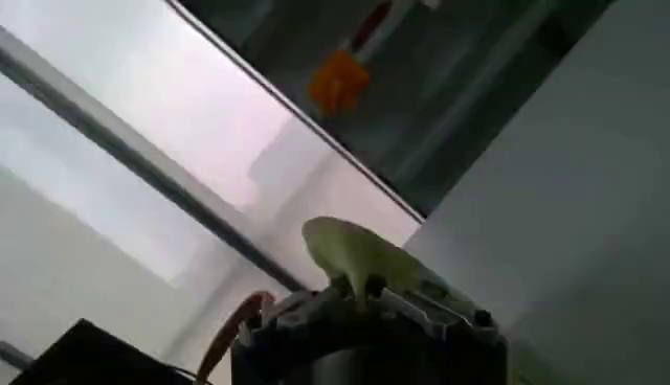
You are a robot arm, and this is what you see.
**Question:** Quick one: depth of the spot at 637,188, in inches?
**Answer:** I'd estimate 12.7 inches.

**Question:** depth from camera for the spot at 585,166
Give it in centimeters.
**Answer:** About 39.5 centimeters from the camera.

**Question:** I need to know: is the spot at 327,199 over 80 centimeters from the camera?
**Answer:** yes

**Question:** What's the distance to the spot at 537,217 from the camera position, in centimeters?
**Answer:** Looks like 40.6 centimeters.

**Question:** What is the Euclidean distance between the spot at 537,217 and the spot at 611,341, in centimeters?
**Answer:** About 17.5 centimeters, straight-line.

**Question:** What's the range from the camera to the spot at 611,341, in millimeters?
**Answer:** It's about 256 millimeters away.

